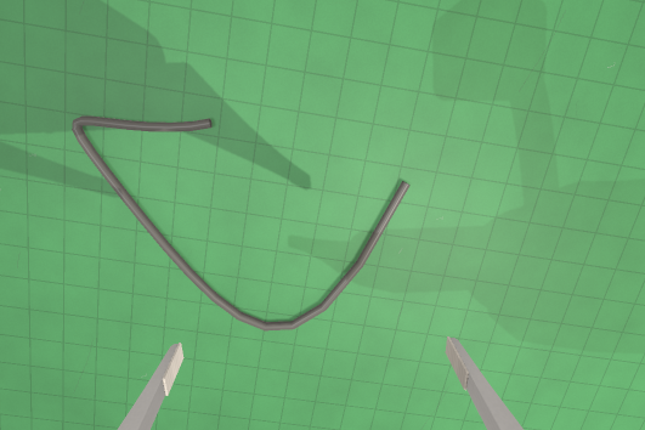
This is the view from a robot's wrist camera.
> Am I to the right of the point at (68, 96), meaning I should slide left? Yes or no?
yes
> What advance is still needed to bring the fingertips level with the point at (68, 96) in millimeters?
approximately 94 millimeters
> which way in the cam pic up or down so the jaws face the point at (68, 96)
up
